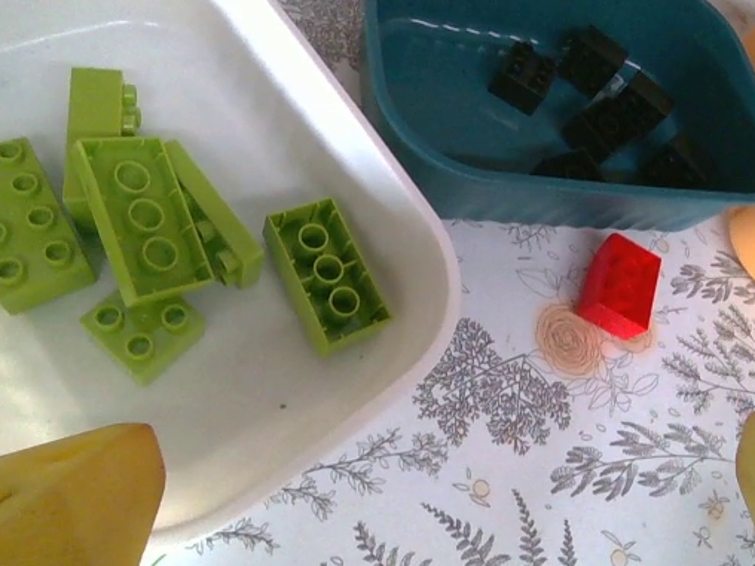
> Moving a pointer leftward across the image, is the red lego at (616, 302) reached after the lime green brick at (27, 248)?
no
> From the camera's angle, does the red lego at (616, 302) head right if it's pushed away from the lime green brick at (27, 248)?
yes
